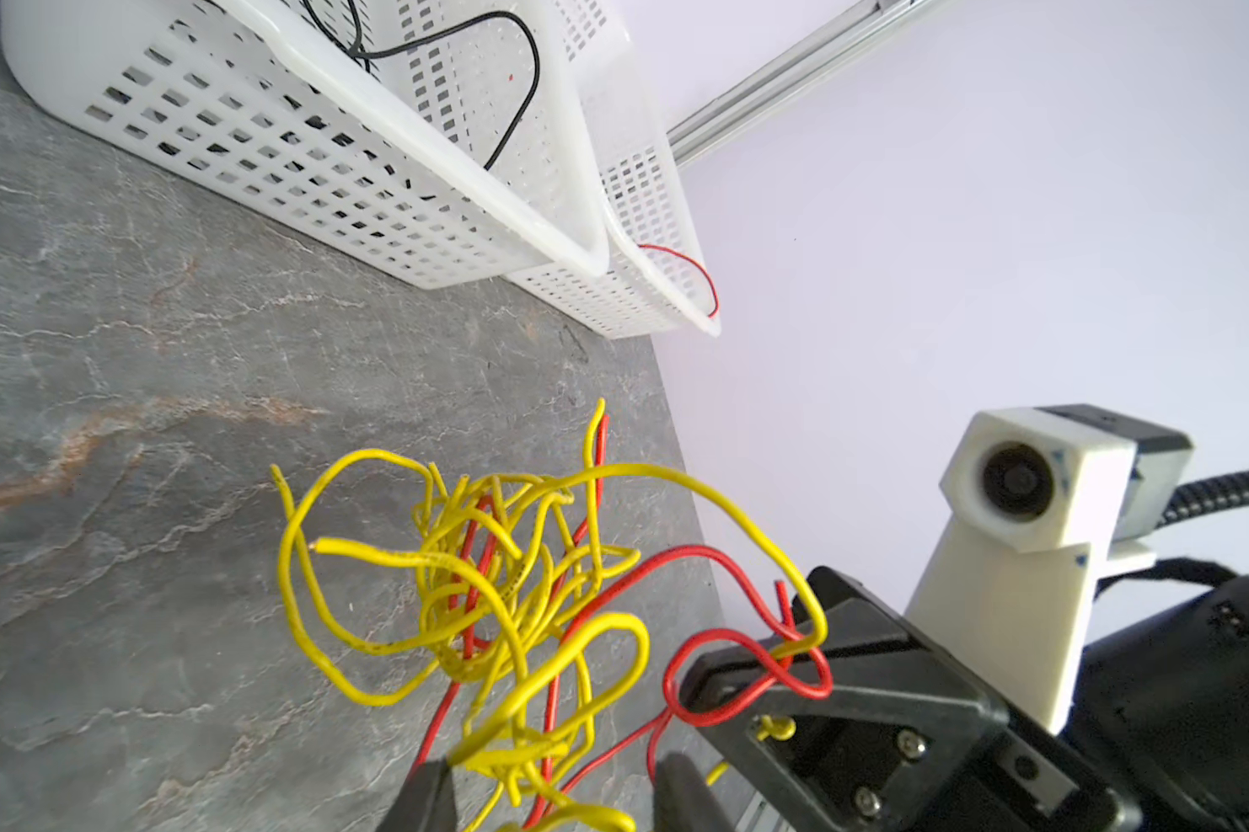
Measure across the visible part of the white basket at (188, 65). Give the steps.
Actual span ≈ 23.7 cm
Edge pixels: (84, 130), (584, 130)
Span in pixels = 584 - 84 = 500 px
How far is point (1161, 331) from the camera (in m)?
0.524
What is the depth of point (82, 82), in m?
0.173
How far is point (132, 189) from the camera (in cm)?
21.0
